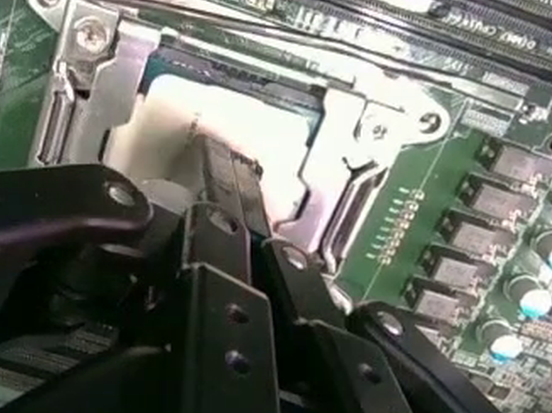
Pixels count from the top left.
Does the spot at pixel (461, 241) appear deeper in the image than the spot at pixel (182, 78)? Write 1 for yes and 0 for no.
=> 1
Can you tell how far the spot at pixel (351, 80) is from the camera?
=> 16.2 cm
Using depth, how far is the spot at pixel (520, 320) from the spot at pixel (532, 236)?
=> 2.6 cm
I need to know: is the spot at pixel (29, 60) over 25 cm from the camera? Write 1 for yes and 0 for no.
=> 0
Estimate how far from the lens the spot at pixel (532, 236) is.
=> 18.7 cm
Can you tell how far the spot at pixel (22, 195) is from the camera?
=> 9.6 cm
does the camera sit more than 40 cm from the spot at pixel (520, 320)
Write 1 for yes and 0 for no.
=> 0
